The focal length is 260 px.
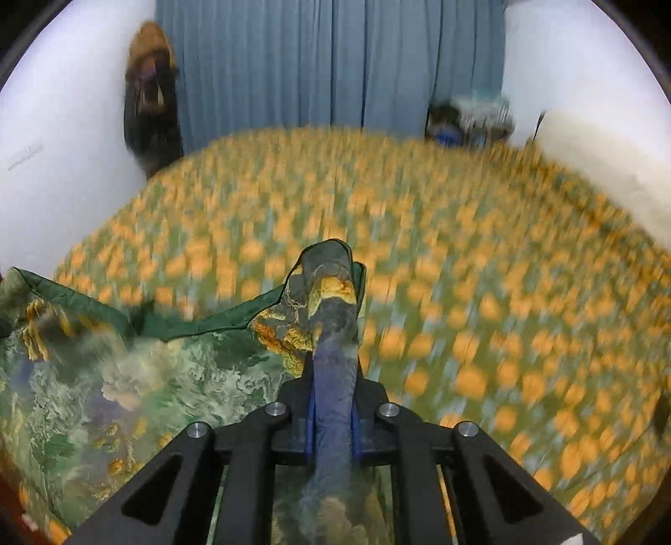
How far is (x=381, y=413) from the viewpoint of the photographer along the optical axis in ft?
0.23

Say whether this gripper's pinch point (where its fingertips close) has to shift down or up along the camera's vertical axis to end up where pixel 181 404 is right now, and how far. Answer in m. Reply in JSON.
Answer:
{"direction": "down", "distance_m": 0.071}

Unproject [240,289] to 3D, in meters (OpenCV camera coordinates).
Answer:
(-0.140, -0.001, 0.384)

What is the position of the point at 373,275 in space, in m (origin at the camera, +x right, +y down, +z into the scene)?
(0.072, -0.023, 0.420)

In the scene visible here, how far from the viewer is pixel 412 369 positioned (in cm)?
29.1

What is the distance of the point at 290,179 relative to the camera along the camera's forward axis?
2.464ft

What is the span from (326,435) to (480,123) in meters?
2.40

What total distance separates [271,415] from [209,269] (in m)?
0.41

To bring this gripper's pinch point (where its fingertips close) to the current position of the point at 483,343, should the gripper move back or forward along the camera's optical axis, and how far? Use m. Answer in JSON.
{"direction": "forward", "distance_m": 0.185}

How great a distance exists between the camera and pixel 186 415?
18.9 centimetres

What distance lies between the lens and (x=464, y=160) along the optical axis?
115.5 centimetres

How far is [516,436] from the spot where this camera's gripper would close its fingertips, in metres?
0.27

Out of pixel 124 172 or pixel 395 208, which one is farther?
pixel 124 172

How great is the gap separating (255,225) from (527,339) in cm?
56.5

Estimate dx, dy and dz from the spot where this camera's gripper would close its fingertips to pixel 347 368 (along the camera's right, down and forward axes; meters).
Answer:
(0.005, -0.008, -0.039)

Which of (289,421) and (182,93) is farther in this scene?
(182,93)

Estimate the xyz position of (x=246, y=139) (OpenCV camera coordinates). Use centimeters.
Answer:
(-47.6, -85.6, 124.0)

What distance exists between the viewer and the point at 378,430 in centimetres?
6.8

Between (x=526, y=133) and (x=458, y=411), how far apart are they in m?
2.22

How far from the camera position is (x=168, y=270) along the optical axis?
0.42 m

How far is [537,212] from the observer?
0.68m

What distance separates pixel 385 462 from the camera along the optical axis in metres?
0.06

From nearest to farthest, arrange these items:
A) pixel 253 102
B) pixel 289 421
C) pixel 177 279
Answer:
pixel 289 421 < pixel 177 279 < pixel 253 102

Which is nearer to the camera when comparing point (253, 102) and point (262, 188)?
point (262, 188)

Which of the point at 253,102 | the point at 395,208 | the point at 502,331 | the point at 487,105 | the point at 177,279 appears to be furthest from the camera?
the point at 253,102

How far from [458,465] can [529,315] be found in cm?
44.0

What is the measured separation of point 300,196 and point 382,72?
1.85 metres
